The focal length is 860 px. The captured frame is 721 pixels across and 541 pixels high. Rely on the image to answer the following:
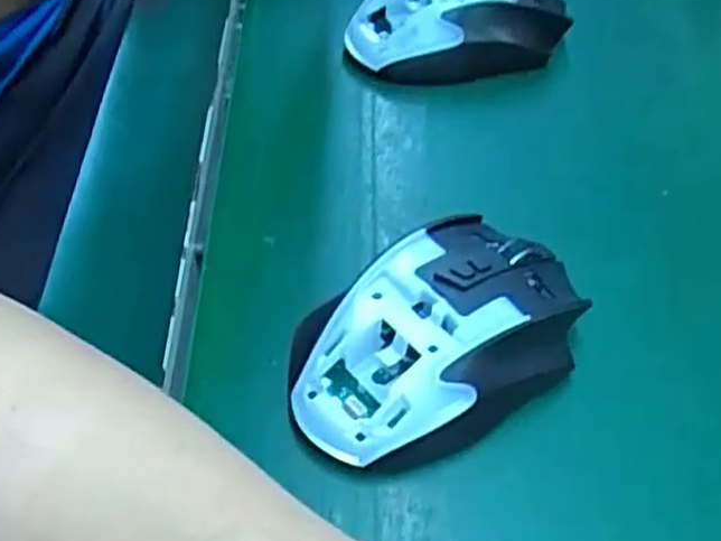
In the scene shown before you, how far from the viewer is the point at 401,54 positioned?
41.7cm

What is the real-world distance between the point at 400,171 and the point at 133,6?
0.584ft

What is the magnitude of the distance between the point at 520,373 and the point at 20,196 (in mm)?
444

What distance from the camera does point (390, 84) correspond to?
0.43 metres

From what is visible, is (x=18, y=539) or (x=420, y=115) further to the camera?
(x=420, y=115)

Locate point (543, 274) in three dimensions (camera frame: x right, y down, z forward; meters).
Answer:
(0.068, 0.002, 0.319)

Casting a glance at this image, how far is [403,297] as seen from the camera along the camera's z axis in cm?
29.5

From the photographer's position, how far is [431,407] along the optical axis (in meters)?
0.28

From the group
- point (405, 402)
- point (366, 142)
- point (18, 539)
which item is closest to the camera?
point (18, 539)

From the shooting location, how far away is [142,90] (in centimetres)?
39.1

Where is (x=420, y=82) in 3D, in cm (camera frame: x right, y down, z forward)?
(3.0, -9.4, 43.5)

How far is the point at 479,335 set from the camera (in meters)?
0.28

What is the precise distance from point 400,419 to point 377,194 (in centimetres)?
12.8

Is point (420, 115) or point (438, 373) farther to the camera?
point (420, 115)

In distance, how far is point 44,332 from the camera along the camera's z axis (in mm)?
245

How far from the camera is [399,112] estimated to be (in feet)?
1.37

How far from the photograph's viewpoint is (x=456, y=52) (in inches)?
16.59

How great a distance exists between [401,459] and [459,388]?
0.03m

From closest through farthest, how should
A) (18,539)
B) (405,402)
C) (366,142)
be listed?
1. (18,539)
2. (405,402)
3. (366,142)

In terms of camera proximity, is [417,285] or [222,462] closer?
[222,462]

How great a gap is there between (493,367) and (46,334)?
138 millimetres

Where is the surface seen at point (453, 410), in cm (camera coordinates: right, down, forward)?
(3.1, 4.6, 28.0)

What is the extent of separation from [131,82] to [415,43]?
134 mm
